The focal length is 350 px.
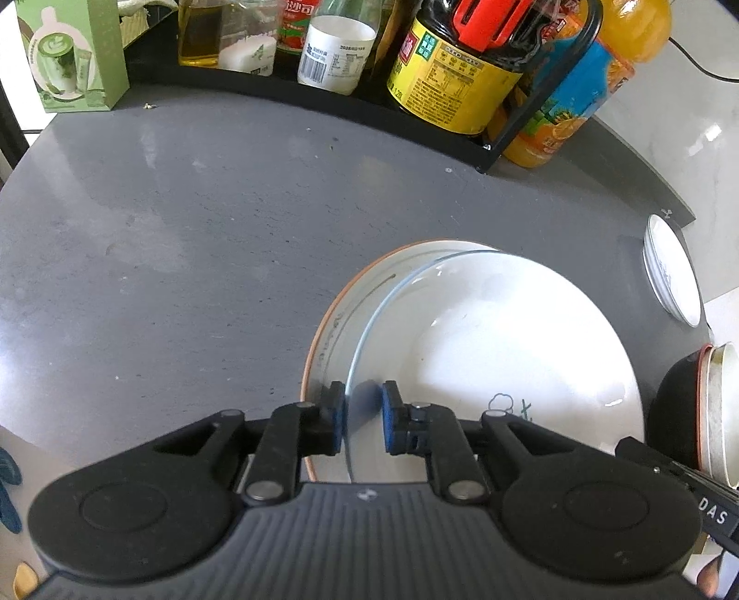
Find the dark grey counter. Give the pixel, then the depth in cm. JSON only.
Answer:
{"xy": [185, 231], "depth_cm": 19.6}

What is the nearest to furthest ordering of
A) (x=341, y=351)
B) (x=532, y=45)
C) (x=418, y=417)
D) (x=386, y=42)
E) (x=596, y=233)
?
(x=418, y=417) → (x=341, y=351) → (x=532, y=45) → (x=386, y=42) → (x=596, y=233)

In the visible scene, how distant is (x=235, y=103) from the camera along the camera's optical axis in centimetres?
24.3

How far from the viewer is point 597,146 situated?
422mm

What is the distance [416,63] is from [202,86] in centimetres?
18.9

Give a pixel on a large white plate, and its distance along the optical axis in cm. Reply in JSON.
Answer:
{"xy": [508, 333], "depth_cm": 20.7}

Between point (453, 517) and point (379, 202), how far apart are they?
0.228 metres

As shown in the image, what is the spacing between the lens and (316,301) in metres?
0.208

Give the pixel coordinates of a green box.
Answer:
(74, 56)

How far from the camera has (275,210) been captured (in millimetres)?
220

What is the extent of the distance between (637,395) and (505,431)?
0.579 feet

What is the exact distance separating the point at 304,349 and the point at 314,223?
0.086 m

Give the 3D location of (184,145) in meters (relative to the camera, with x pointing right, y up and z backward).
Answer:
(-0.140, 0.126, -0.216)

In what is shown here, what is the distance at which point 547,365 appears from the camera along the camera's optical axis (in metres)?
0.206

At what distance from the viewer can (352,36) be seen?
0.693ft

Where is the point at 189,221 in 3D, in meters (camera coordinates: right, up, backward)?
(-0.116, 0.057, -0.199)

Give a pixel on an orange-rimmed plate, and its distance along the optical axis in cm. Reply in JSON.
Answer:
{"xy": [360, 286], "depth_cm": 17.6}

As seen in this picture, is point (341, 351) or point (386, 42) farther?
point (386, 42)

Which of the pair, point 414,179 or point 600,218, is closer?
point 414,179

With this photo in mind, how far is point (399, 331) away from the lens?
0.600ft

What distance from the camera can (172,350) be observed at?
0.565 feet
